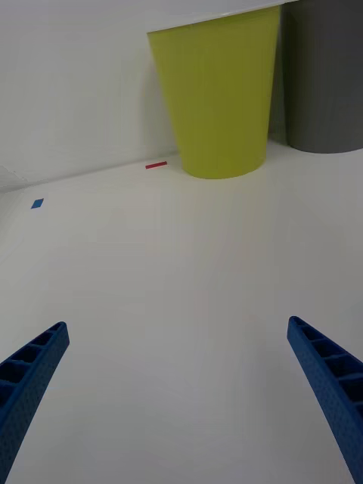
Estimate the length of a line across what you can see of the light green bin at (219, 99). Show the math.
Real size ~ 23.2 cm
Edges: (213, 19), (246, 173)
Size in the image = sqrt((246 - 213)**2 + (173 - 19)**2) = 157 px
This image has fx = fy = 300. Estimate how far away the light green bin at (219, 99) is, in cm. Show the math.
Depth = focal length * real size / size in the image = 300 * 23.2 / 157 = 44.3 cm
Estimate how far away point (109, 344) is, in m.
0.283
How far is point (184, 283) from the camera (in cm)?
33.1
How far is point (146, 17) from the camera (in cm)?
51.3
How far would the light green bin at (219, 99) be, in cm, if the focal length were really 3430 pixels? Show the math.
Depth = focal length * real size / size in the image = 3430 * 23.2 / 157 = 506.9 cm
